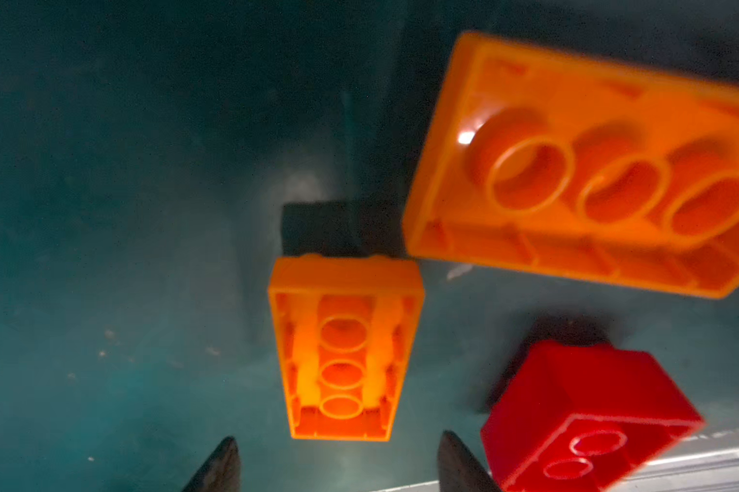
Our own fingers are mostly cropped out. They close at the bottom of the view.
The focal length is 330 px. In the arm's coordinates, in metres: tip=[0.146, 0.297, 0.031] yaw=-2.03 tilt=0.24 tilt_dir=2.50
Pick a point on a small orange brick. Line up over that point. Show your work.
Small orange brick: at (343, 351)
Spot straight below the gripper: (330, 439)
Gap right in the picture ≈ 0.002 m
Gap up in the picture ≈ 0.038 m
Picture right, in the arm's axes = (cos(yaw), sin(yaw)) = (cos(-2.03), sin(-2.03)) = (-0.443, -0.896)
Picture up, in the arm's axes = (-sin(yaw), cos(yaw)) = (0.896, -0.443)
Move = gap right × picture right + gap up × picture up = 0.002 × (-0.443, -0.896) + 0.038 × (0.896, -0.443) = (0.033, -0.019) m
New position = tip + move = (0.146, 0.297) + (0.033, -0.019) = (0.179, 0.278) m
Length of the move = √(0.033² + (-0.019)²) = 0.038 m
Lined up already (within 0.02 m)? 0.038 ≥ 0.02, so no
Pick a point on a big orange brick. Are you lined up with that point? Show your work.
Big orange brick: at (595, 169)
Spot straight below the gripper: (330, 439)
Gap right in the picture ≈ 0.043 m
Gap up in the picture ≈ 0.078 m
Picture right, in the arm's axes = (cos(yaw), sin(yaw)) = (cos(-2.03), sin(-2.03)) = (-0.443, -0.896)
Picture up, in the arm's axes = (-sin(yaw), cos(yaw)) = (0.896, -0.443)
Move = gap right × picture right + gap up × picture up = 0.043 × (-0.443, -0.896) + 0.078 × (0.896, -0.443) = (0.051, -0.073) m
New position = tip + move = (0.146, 0.297) + (0.051, -0.073) = (0.197, 0.224) m
Length of the move = √(0.051² + (-0.073)²) = 0.089 m
Lined up (within 0.02 m)? 0.089 ≥ 0.02, so no
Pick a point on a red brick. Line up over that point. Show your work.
Red brick: at (585, 421)
Spot straight below the gripper: (330, 439)
Gap right in the picture ≈ 0.066 m
Gap up in the picture ≈ 0.019 m
Picture right, in the arm's axes = (cos(yaw), sin(yaw)) = (cos(-2.03), sin(-2.03)) = (-0.443, -0.896)
Picture up, in the arm's axes = (-sin(yaw), cos(yaw)) = (0.896, -0.443)
Move = gap right × picture right + gap up × picture up = 0.066 × (-0.443, -0.896) + 0.019 × (0.896, -0.443) = (-0.012, -0.068) m
New position = tip + move = (0.146, 0.297) + (-0.012, -0.068) = (0.134, 0.229) m
Length of the move = √((-0.012)² + (-0.068)²) = 0.069 m
Lined up already (within 0.02 m)? 0.069 ≥ 0.02, so no
